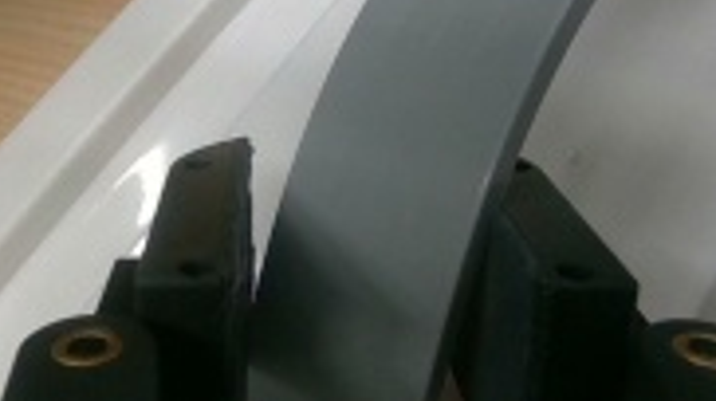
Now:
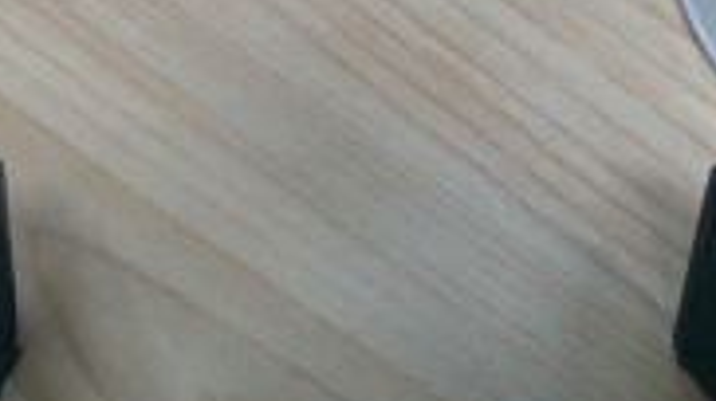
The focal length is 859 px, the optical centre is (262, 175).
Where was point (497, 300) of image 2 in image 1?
out of view
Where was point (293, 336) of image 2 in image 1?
out of view
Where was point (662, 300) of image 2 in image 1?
out of view
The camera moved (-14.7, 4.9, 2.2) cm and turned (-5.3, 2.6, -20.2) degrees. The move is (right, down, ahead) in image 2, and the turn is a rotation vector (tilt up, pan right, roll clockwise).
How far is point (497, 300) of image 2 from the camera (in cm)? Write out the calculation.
Same point in image 1: out of view, so can't triangulate
Depth by eye ≈ 10.4 cm
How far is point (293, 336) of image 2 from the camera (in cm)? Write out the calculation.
Same point in image 1: out of view, so can't triangulate
Depth by eye ≈ 10.2 cm
